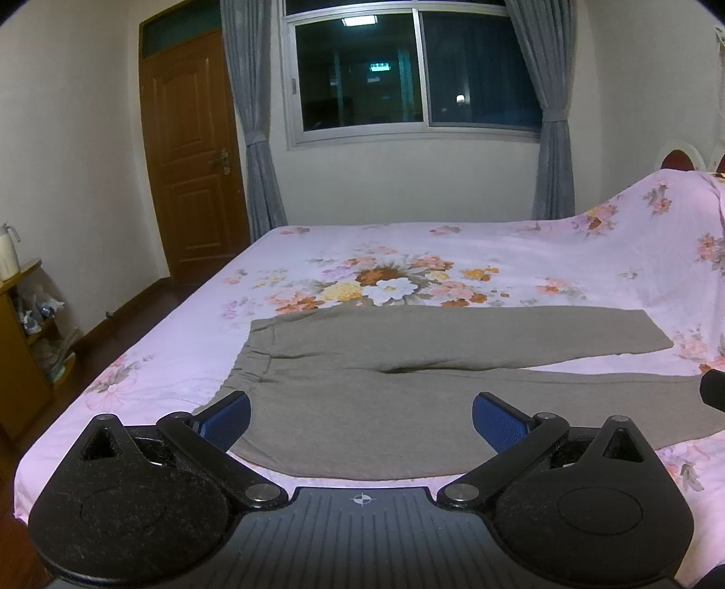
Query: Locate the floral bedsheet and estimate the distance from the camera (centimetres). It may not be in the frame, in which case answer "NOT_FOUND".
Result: column 408, row 254, 106cm
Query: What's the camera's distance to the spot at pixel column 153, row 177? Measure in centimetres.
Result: The distance between the camera and the spot at pixel column 153, row 177 comes out to 213cm.
